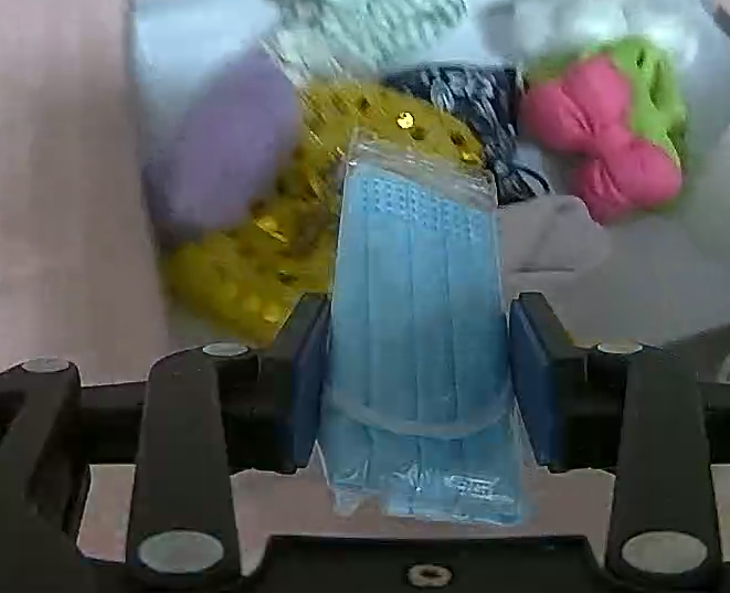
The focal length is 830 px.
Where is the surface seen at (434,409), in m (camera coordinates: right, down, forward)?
(0.011, 0.018, 0.132)

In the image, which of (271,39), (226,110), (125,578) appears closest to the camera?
(125,578)

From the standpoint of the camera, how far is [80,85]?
359 mm

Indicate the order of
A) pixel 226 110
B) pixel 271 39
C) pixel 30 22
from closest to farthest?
pixel 226 110 → pixel 271 39 → pixel 30 22

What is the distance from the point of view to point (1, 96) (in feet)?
1.15

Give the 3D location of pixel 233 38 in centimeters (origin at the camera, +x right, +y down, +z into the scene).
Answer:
(-6.4, -12.0, 37.3)

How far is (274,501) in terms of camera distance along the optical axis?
25.7cm

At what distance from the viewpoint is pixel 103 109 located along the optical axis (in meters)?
0.35

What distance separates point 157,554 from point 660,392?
0.183 ft

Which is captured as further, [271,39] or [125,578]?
[271,39]

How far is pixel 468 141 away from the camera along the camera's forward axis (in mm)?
286

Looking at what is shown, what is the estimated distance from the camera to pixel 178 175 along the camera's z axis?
0.27 meters

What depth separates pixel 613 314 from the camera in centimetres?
30.5

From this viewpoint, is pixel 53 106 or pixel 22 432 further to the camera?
pixel 53 106

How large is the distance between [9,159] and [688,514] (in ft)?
1.08

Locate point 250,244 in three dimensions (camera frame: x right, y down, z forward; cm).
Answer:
(-3.8, -1.7, 27.4)

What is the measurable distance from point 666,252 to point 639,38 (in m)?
0.10

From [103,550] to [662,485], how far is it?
217mm

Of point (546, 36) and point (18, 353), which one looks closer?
point (18, 353)

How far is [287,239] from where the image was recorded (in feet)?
0.90

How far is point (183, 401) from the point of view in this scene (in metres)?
0.09

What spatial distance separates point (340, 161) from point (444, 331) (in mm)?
159

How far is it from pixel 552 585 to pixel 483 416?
0.227ft
